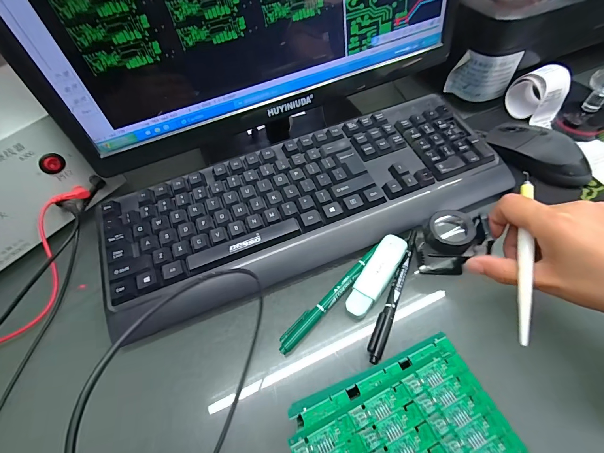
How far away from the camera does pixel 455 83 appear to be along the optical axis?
42.5 cm

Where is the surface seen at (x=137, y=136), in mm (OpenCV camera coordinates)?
(-170, -92, 316)

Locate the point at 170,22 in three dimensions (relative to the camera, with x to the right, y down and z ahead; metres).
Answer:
(-0.115, -0.177, 0.267)

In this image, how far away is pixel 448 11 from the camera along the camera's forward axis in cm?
35.7

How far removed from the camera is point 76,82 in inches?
10.64

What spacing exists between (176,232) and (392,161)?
247 millimetres

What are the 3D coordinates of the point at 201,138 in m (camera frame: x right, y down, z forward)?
(-0.135, -0.118, 0.410)

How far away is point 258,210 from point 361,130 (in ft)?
0.53

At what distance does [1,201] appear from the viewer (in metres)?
0.30

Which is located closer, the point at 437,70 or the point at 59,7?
the point at 59,7

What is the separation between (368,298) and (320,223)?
0.09 metres

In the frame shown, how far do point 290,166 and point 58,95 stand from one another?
0.723 feet

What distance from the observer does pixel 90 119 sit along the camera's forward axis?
29.1cm

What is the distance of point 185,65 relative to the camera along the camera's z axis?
58.1cm

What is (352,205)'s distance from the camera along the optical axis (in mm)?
319

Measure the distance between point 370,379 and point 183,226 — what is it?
0.22 m

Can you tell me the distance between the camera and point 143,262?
297mm

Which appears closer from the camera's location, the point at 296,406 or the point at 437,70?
the point at 296,406

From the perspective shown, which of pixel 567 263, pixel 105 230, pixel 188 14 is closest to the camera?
pixel 567 263

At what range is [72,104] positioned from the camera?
10.94 inches

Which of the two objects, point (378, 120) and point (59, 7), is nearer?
point (59, 7)

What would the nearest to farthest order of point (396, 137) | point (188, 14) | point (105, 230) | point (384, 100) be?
point (188, 14)
point (105, 230)
point (396, 137)
point (384, 100)

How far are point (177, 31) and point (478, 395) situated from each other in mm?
375
